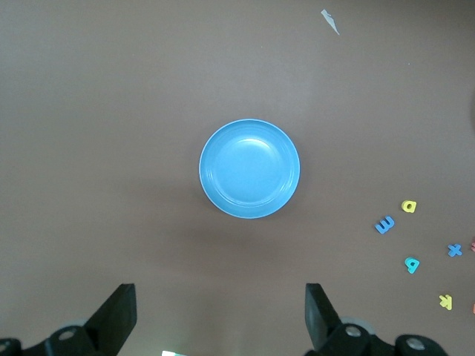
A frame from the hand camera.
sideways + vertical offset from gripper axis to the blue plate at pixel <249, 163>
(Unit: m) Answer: Shift 0.029 meters right and 0.061 meters up.
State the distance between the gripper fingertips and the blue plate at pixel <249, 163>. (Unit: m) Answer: I'd put it at 0.428 meters.
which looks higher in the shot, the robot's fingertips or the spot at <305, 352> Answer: The robot's fingertips are higher in the shot.
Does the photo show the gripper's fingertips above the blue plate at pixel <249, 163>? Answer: No.
